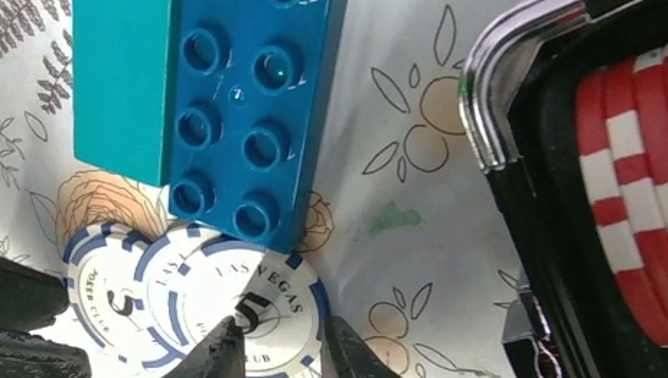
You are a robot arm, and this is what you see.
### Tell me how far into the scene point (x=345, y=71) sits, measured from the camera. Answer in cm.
Somewhere near 13.0 cm.

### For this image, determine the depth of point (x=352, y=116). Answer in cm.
Around 13.2 cm.

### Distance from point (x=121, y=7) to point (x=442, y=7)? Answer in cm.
Approximately 6.4 cm.

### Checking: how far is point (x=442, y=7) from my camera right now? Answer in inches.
Looks like 4.7 in.

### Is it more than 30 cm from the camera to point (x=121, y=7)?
no

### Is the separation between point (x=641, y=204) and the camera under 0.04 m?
no

